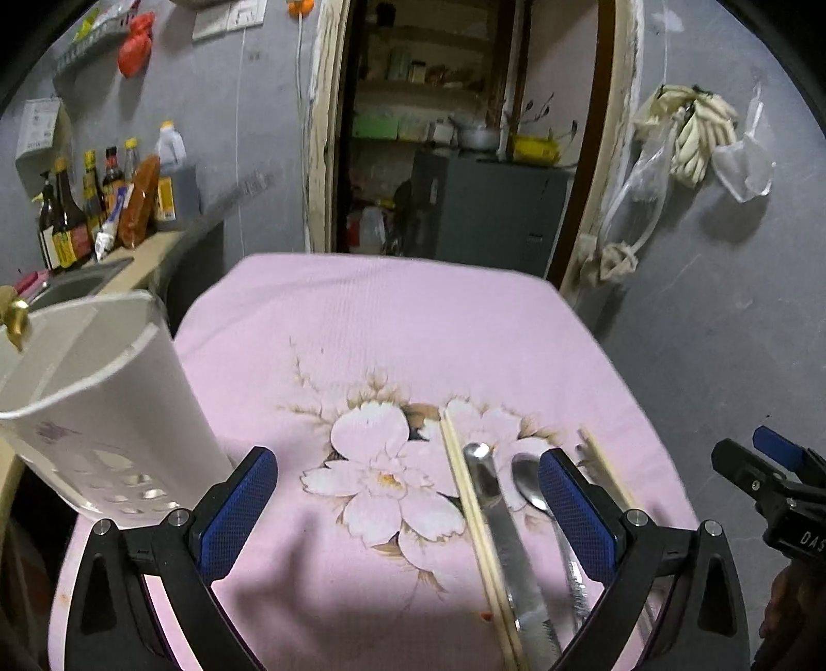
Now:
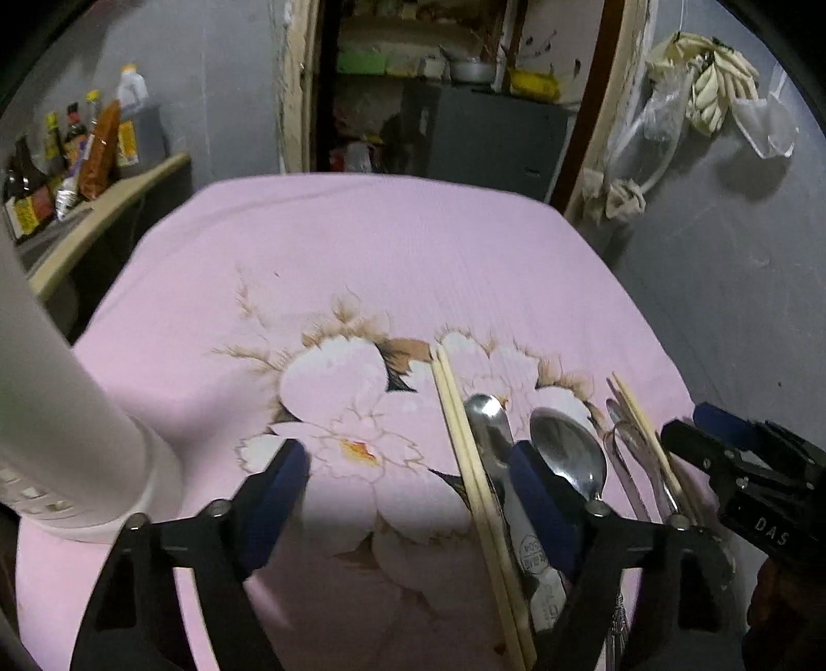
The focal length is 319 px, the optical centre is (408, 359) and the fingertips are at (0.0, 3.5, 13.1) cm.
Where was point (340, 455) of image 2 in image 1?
[376, 482]
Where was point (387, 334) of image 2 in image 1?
[408, 400]
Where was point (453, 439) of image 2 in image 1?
[454, 473]
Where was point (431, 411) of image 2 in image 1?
[439, 454]
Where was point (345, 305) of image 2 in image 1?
[376, 378]
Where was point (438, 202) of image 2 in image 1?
[447, 285]
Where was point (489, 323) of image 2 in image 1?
[484, 391]
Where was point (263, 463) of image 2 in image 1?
[321, 488]
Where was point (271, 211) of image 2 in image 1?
[310, 293]
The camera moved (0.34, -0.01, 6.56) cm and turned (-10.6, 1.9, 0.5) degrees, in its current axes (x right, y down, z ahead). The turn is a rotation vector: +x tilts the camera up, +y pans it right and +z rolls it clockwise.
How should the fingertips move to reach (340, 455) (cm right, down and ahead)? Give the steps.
Same point in image 1: (376, 482)
Lens distortion: too large to triangulate
Depth by eye: about 12.6 cm
Right of the camera: about -2.8 cm
Down from the camera: about 4.0 cm
Offset = (right, down, depth) - fingertips = (-2.8, 4.0, 12.6) - (0.0, 3.5, 13.1) = (-2.8, 0.5, -0.5) cm
Between the fingers? maybe
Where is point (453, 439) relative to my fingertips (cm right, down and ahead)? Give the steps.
Same point in image 1: (454, 473)
Lens distortion: too large to triangulate
Depth by eye: about 13.5 cm
Right of the camera = (x - centre x) * depth / focal length = (453 - 408) * 13.5 / 319 = 1.9 cm
Down from the camera = (y - centre y) * depth / focal length = (439 - 359) * 13.5 / 319 = 3.4 cm
Offset = (right, down, depth) - fingertips = (1.9, 3.4, 13.5) - (0.0, 3.5, 13.1) = (1.9, -0.1, 0.4) cm
Between the fingers? maybe
